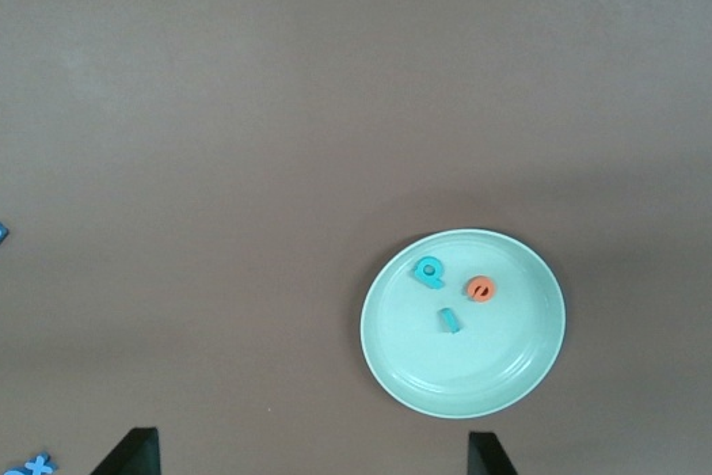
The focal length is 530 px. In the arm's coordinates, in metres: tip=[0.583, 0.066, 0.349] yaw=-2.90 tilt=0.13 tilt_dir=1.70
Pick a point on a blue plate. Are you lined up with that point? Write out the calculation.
Blue plate: pixel (465, 372)
Where the gripper would land: (343, 226)
Error right in the image ≈ 0.124 m
Error up in the image ≈ -0.155 m
Image right, in the arm's axes = (cos(yaw), sin(yaw)) = (cos(-2.90), sin(-2.90)) = (-0.971, -0.239)
Image up, in the arm's axes = (-sin(yaw), cos(yaw)) = (0.239, -0.971)
Move = error right × image right + error up × image up = 0.124 × (-0.971, -0.239) + (-0.155) × (0.239, -0.971) = (-0.157, 0.121) m
New position = tip + move = (0.583, 0.066) + (-0.157, 0.121) = (0.426, 0.187) m
Length of the move = √((-0.157)² + 0.121²) = 0.198 m
Lined up (within 0.02 m)? 0.198 ≥ 0.02, so no
